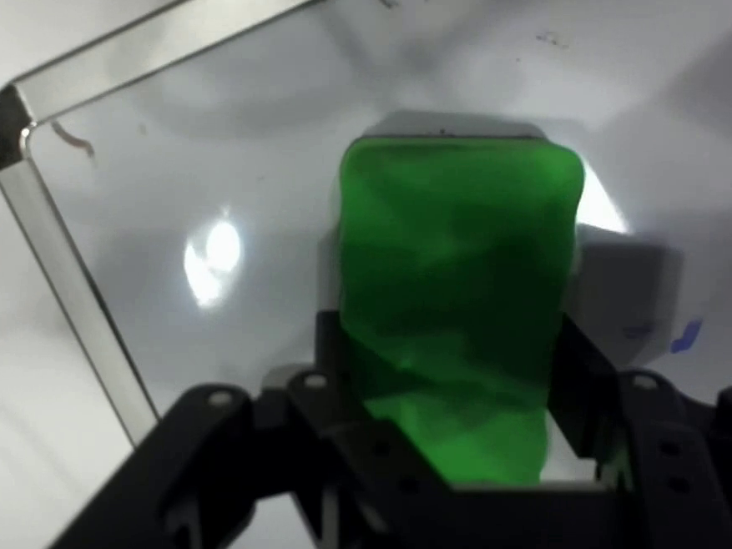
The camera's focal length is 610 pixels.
Find the depth of the spot at pixel (659, 327).
Answer:
Estimated at 17.0 cm.
The spot at pixel (353, 332) — depth?
Answer:
Close to 15.1 cm.
whats closer to the camera the spot at pixel (684, 381) or the spot at pixel (236, 402)
Answer:
The spot at pixel (236, 402) is in front.
what is distance of the spot at pixel (75, 487) to the camera
Answer:
The camera is 19.9 cm from the spot at pixel (75, 487).
Check: the spot at pixel (320, 423) nearer than 8 cm to camera?
Answer:
No
Checking: how far is the spot at pixel (320, 423) from the spot at pixel (684, 381)?
Answer:
They're about 11.7 cm apart.
distance the spot at pixel (75, 487) and the spot at pixel (621, 448)
Answer:
Estimated: 17.4 cm.
